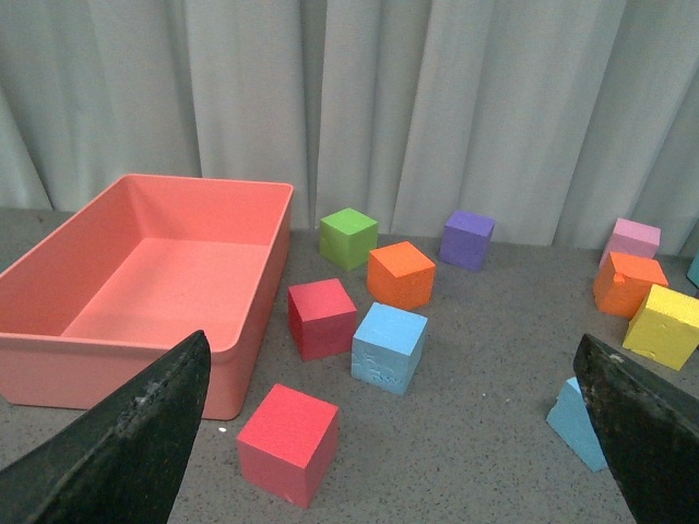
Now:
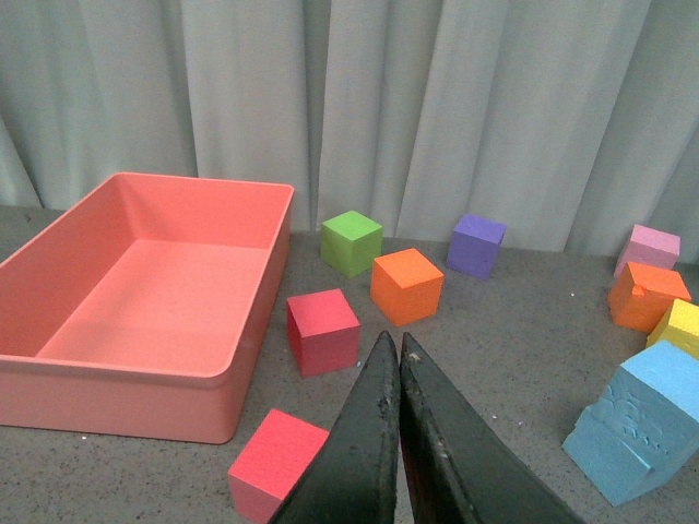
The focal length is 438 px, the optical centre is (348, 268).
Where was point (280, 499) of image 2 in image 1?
[286, 461]
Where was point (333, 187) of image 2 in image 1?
[331, 186]
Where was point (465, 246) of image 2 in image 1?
[457, 239]
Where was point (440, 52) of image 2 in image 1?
[429, 57]
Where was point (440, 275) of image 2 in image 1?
[432, 265]
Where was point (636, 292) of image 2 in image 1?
[617, 279]
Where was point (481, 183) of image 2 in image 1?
[471, 181]
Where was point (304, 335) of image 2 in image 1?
[305, 320]
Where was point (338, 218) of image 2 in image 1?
[335, 215]
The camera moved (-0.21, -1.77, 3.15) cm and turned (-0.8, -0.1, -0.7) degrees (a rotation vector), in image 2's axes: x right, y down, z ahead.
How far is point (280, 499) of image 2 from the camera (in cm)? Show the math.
Same point in image 1: (286, 461)
Lens distortion: small
Corrected for the turn = (286, 461) rotated by (0.8, 0.1, 0.7) degrees = (285, 453)
Shift in y = 453 - 499 = -46 px
Pixels from centre = 453 - 268 = 185 px
Depth = (focal length * move down - pixels from centre * move ahead) / shift = (438 * (-1.77) - 185 * 3.15) / (-46) = (-775.26 - 582.75) / (-46) = -1358.01 / (-46) = 29.5 cm
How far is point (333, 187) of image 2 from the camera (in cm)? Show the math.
Same point in image 1: (331, 186)
Lens distortion: small
Corrected for the turn = (331, 186) rotated by (0.8, 0.1, 0.7) degrees = (333, 179)
Shift in y = 179 - 187 = -8 px, too small to triangulate
Depth ~ 65.2 cm
